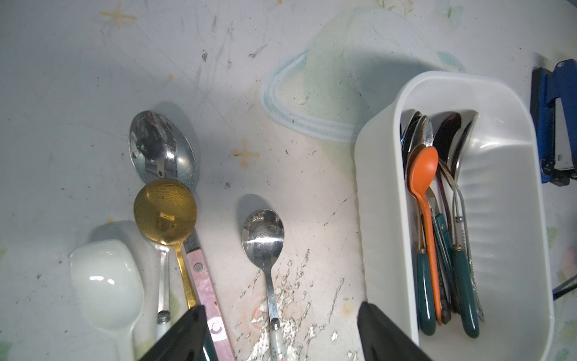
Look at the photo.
Which way do you shift the gripper sideways to narrow the gap between it and the green handle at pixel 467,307? -> right
is the silver spoon at pixel 263,229 left of my fingertips? Return a boolean. -> true
Taking the green handle as the fixed target, in which direction, right or left, must the white ceramic spoon at pixel 107,282 travel within the frame? -> right
The white ceramic spoon at pixel 107,282 is the target. Does the green handle need to go farther from the camera or closer to it to reach it? Answer with one word. -> closer
fingertips past the silver spoon at pixel 263,229 after moving the gripper 50 millimeters forward? Return a boolean. -> false
To head to the silver spoon at pixel 263,229, should the green handle move down or up in the image? -> up
